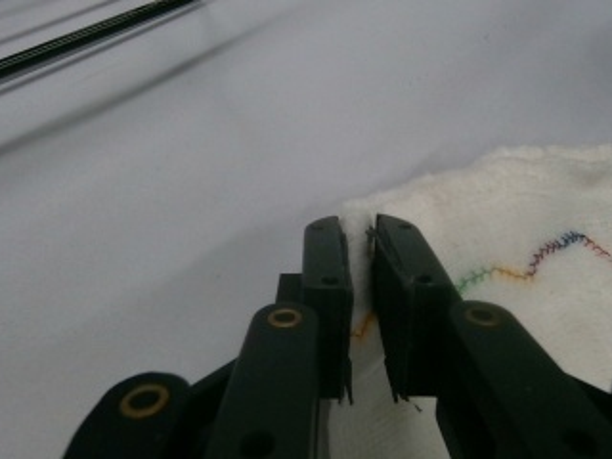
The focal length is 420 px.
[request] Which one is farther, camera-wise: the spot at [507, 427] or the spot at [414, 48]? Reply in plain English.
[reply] The spot at [414, 48], it's more distant.
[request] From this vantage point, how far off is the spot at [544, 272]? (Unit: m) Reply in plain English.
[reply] About 0.102 meters.
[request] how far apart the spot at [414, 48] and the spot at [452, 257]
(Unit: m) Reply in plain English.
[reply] Around 0.100 meters.
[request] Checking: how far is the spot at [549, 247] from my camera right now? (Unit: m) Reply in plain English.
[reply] Close to 0.106 meters.
